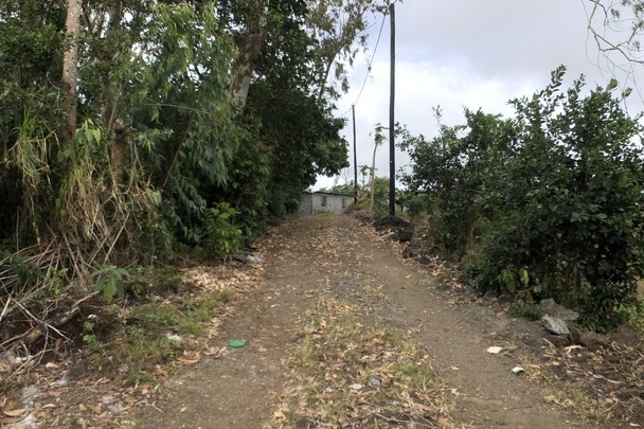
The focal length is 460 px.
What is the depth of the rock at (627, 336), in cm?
513.1
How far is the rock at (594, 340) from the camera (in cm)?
471.5
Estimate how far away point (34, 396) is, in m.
3.346
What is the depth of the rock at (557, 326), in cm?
495.3
